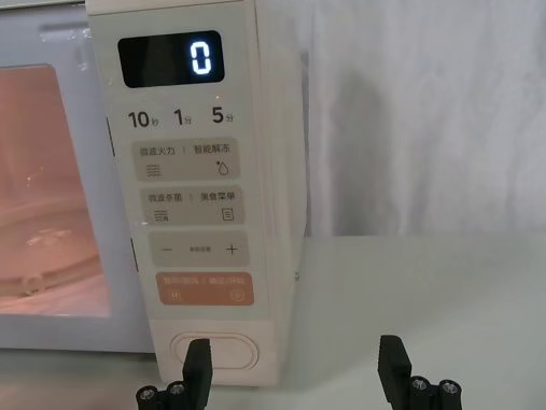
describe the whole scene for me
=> A white microwave with Chinese-labelled controls stands on a pale tabletop, its warmly lit window to the left of the panel. A whitish curtain-like cloth hangs behind it on the right. Two black gripper fingers poke in from the bottom of the frame.
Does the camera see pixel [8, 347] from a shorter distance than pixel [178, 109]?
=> nope
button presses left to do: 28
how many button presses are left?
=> 28 presses
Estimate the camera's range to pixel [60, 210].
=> 52.4 cm
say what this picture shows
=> A close view of a white microwave's control panel on a pale surface, with two black gripper fingers at the bottom edge.
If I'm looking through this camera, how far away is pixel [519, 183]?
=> 54.0 cm
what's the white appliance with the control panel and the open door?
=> a microwave oven
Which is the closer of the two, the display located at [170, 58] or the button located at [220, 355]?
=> the display
